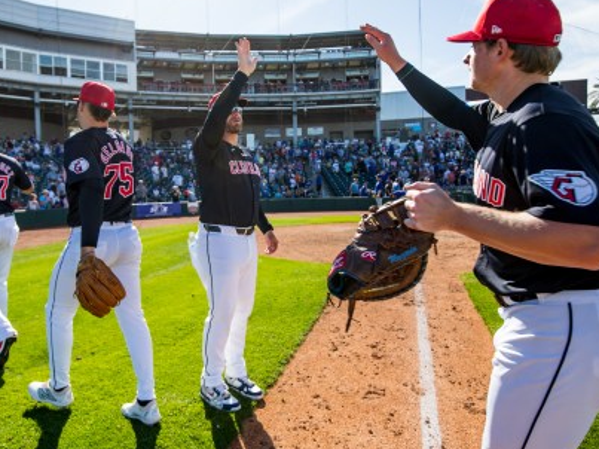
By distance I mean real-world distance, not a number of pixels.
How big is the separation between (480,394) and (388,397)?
73cm

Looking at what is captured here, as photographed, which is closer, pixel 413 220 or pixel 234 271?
pixel 413 220

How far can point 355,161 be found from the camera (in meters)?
32.9

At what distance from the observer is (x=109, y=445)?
3.06m

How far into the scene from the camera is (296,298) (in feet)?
22.4

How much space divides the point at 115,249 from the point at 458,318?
14.2ft

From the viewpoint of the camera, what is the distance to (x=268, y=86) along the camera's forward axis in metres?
45.2

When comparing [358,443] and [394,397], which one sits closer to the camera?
[358,443]

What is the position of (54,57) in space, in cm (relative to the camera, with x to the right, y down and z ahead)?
(-1847, -1259, 3372)

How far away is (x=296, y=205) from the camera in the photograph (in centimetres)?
2710

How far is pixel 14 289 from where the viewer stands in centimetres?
764

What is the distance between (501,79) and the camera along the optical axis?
1948 millimetres

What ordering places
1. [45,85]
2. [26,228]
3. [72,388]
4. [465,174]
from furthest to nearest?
[45,85] → [465,174] → [26,228] → [72,388]

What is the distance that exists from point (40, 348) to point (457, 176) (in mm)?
26211

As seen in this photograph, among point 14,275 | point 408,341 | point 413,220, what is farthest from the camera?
point 14,275

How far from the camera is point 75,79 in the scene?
1345 inches

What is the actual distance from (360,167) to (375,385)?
27343mm

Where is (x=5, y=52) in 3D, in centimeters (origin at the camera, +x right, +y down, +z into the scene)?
(-2044, -1192, 3080)

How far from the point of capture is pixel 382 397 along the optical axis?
391cm

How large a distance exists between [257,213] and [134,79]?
1524 inches

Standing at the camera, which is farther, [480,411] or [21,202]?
[21,202]

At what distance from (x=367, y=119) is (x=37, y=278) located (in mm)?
43454

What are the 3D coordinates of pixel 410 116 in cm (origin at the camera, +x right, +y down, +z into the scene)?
(1232, -1213, 5380)
